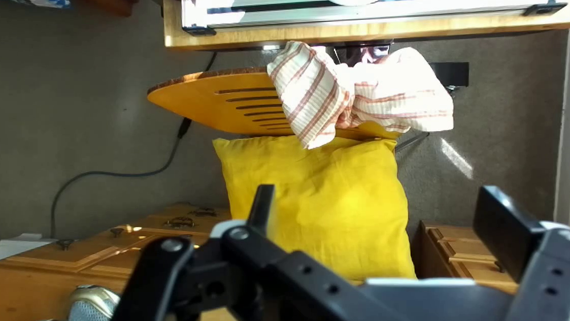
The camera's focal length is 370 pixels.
Determine the distance from the wooden chair seen at (204,99) to the yellow cushion seen at (326,194). Use centimetres.
Answer:
32.6
What depth does the camera see the wooden chair seen at (204,99) at in centimetres?
Answer:
58.0
Roughly how much farther back than the striped cloth seen at (311,92) is the yellow cushion seen at (326,194) in centimetres?
Answer:
27.5
Tell me whether point (475,128) is closer to the camera than point (244,181).
Answer:
No.
